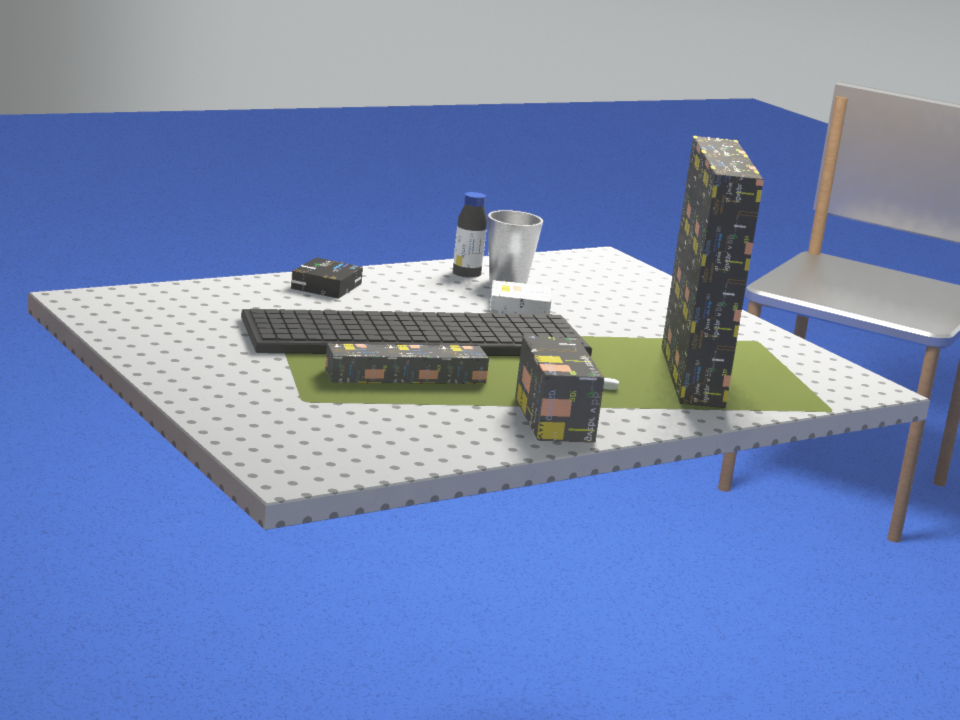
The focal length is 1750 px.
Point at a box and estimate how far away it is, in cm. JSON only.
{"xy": [710, 270], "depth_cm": 207.2}
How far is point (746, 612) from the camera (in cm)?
327.4
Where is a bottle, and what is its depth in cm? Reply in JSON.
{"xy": [470, 237], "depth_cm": 251.0}
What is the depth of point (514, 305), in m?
2.379
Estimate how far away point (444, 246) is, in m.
5.386
